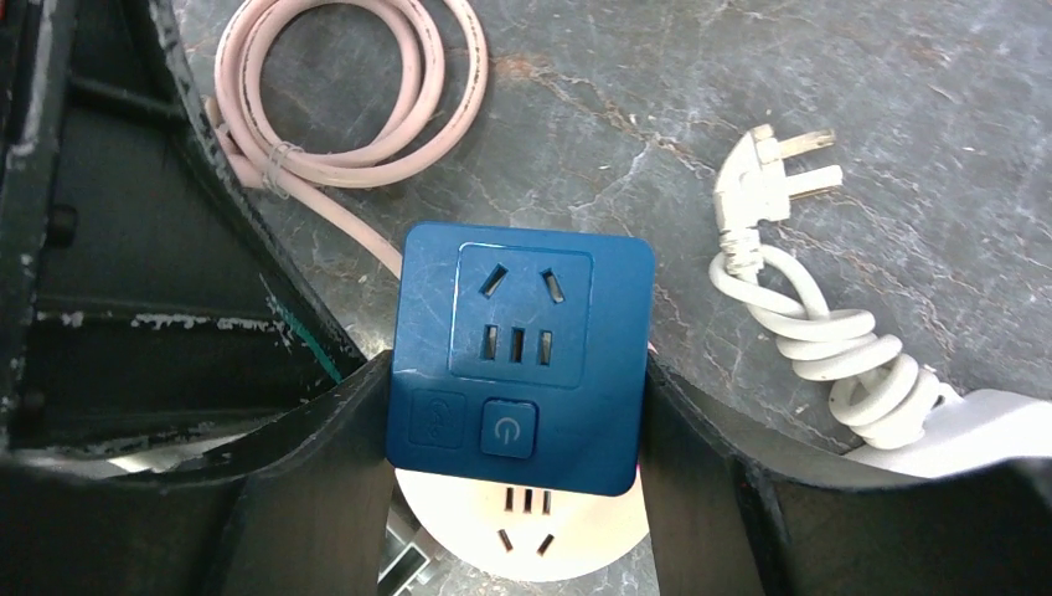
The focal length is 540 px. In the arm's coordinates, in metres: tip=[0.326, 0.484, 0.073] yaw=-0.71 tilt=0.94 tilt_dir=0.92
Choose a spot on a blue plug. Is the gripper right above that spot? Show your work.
Blue plug: at (524, 301)
Where the gripper would land: (517, 360)
Offset right in the picture ≈ 0.003 m
Offset up in the picture ≈ 0.015 m
Picture right, in the arm's axes = (cos(yaw), sin(yaw)) = (cos(-0.71), sin(-0.71)) = (0.758, -0.652)
Picture up, in the arm's axes = (-sin(yaw), cos(yaw)) = (0.652, 0.758)
Move = offset right × picture right + offset up × picture up = 0.003 × (0.758, -0.652) + 0.015 × (0.652, 0.758) = (0.012, 0.009) m
New position = tip + move = (0.326, 0.484) + (0.012, 0.009) = (0.338, 0.493) m
Length of the move = √(0.012² + 0.009²) = 0.015 m
Lined up (within 0.02 m)? 0.015 < 0.02, so yes
